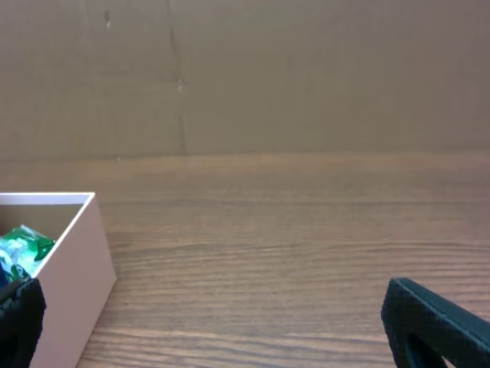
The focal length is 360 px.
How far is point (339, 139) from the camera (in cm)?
59.7
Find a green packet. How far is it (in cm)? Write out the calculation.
Pixel: (24, 247)
Edge pixels: (0, 261), (51, 239)
Size in the image = √((51 - 0)² + (261 - 239)²) = 56 px
True size ≈ 4.3 cm
Distance = focal length · true size / size in the image = 360 · 4.3 / 56 = 27.6 cm
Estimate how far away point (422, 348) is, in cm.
8.1
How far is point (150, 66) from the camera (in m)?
0.572
